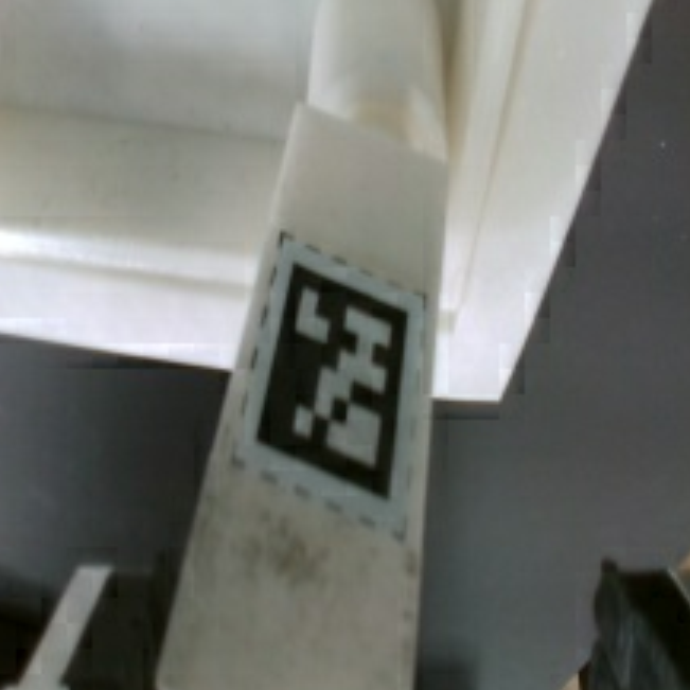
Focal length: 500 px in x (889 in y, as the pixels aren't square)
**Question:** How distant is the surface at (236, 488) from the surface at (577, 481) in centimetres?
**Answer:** 20.3

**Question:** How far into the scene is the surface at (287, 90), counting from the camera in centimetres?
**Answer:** 13.8

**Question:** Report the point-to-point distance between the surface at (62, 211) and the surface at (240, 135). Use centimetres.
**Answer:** 4.8

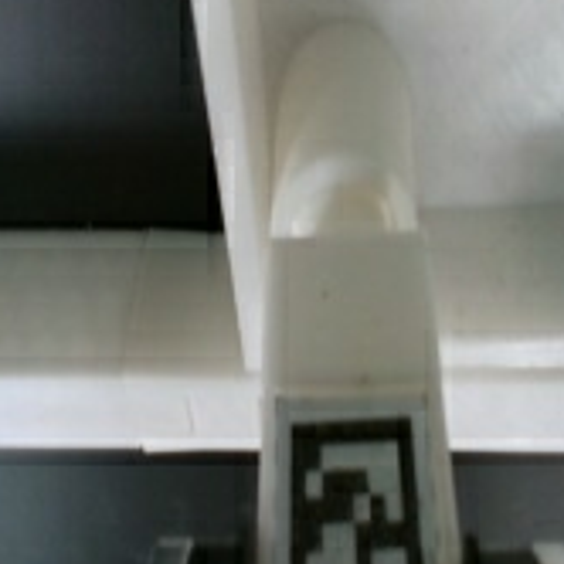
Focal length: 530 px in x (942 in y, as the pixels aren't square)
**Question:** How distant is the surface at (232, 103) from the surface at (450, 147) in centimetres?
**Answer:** 6.5

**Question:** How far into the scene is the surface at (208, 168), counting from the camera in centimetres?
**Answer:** 15.2

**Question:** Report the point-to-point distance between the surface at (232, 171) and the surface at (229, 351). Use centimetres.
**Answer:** 4.4

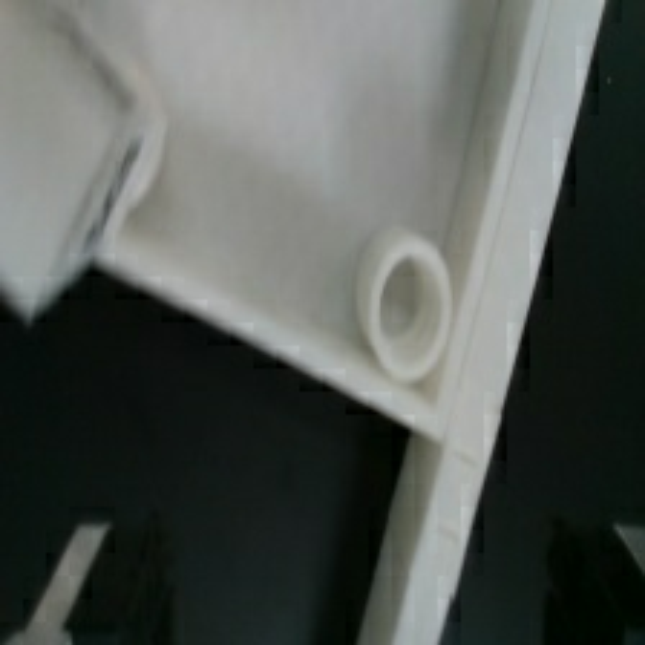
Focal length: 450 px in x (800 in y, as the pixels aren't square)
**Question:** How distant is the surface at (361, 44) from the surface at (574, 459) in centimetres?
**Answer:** 16.0

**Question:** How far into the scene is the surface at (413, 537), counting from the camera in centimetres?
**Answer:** 19.6

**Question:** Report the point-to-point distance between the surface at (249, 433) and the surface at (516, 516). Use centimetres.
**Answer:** 13.8

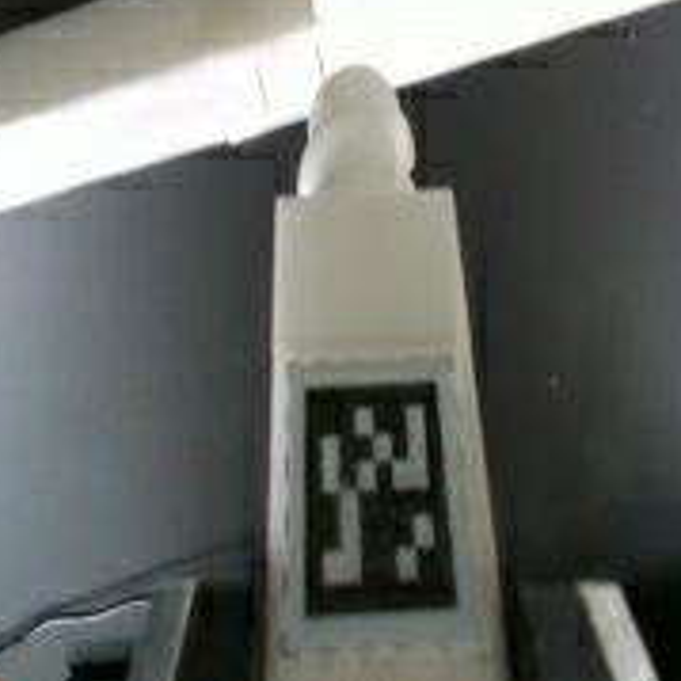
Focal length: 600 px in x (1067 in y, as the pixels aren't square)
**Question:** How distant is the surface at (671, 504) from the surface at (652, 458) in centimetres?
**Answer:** 4.4

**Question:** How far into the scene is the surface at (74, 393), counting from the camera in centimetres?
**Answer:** 32.6

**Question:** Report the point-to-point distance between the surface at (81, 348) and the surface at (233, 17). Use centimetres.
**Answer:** 16.2

